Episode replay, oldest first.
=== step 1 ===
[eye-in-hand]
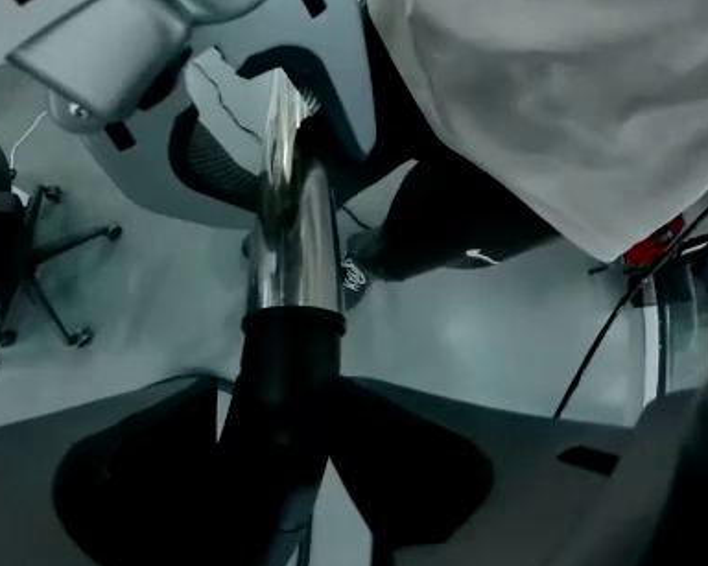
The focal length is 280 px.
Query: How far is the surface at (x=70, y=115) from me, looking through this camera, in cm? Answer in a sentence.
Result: In this image, the depth of the surface at (x=70, y=115) is roughly 4.3 centimeters.
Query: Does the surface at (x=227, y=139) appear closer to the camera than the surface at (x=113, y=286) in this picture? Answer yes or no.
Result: No
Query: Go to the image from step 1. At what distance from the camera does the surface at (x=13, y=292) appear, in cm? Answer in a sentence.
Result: The estimated depth of the surface at (x=13, y=292) from the camera is 49.5 centimeters.
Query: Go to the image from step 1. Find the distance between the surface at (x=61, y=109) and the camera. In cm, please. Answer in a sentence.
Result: From the lens, the surface at (x=61, y=109) is about 4.0 centimeters away.
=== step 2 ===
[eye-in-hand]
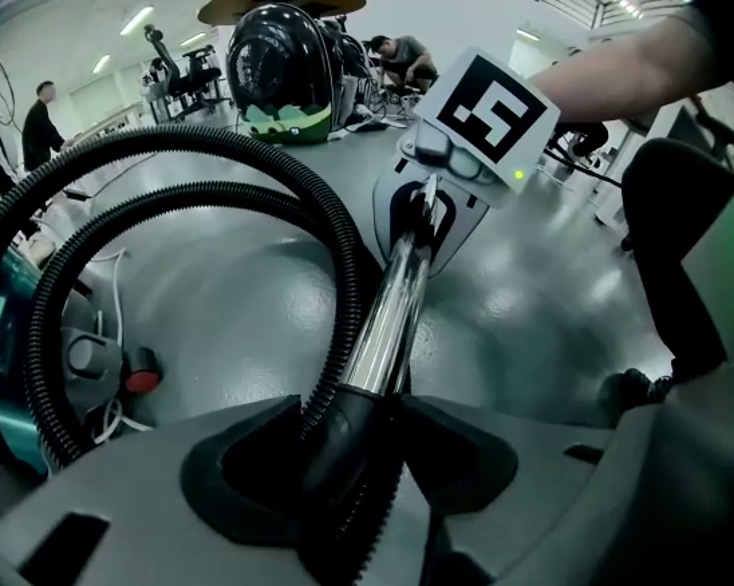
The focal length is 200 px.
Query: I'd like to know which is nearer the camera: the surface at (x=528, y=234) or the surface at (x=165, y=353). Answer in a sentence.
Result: When the surface at (x=528, y=234) and the surface at (x=165, y=353) are compared by distance to the camera, the closer is the surface at (x=165, y=353).
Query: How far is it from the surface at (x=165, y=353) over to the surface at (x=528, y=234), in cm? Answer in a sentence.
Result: A string stretched from the surface at (x=165, y=353) to the surface at (x=528, y=234) would measure 72.1 centimeters.
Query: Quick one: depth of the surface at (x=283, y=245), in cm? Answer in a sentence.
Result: From where the picture was taken, the surface at (x=283, y=245) is about 29.7 centimeters away.
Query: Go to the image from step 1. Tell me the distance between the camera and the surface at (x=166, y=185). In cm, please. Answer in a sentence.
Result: The surface at (x=166, y=185) appears at a camera distance of 9.0 centimeters.
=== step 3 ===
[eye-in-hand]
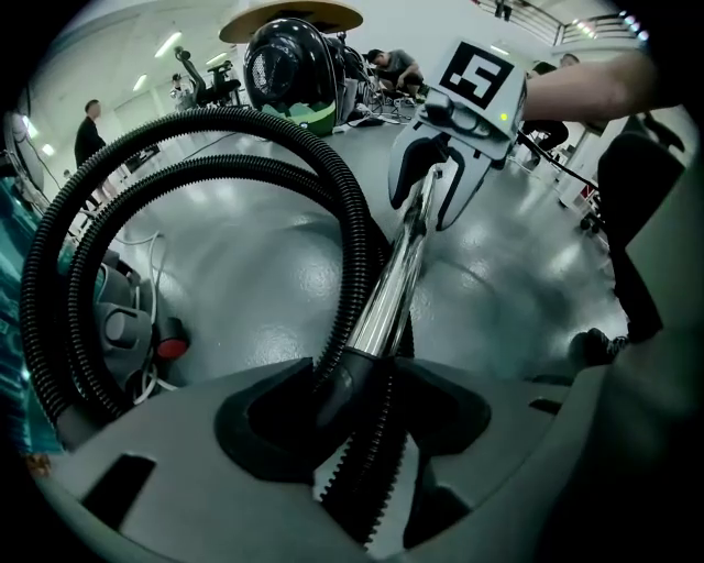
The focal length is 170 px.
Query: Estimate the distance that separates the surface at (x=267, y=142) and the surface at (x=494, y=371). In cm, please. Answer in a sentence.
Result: In the real scene, the surface at (x=267, y=142) and the surface at (x=494, y=371) are separated by 88.0 centimeters, point to point.
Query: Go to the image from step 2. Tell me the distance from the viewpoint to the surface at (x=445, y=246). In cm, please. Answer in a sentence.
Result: Measured from the camera, the surface at (x=445, y=246) is 20.3 centimeters away.
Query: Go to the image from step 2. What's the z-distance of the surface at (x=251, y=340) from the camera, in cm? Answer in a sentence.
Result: The z-distance from the camera to the surface at (x=251, y=340) is 21.0 centimeters.
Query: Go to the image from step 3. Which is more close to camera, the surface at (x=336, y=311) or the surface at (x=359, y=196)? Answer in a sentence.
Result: Of the surface at (x=336, y=311) and the surface at (x=359, y=196), nearest the camera position is the surface at (x=359, y=196).
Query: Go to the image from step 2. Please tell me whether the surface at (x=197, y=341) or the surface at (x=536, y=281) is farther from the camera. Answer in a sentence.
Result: Between the surface at (x=536, y=281) and the surface at (x=197, y=341), the one that lies farther from the camera is the surface at (x=536, y=281).
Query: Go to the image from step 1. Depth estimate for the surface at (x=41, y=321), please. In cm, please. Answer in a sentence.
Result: The camera is separated from the surface at (x=41, y=321) by 60.8 centimeters.
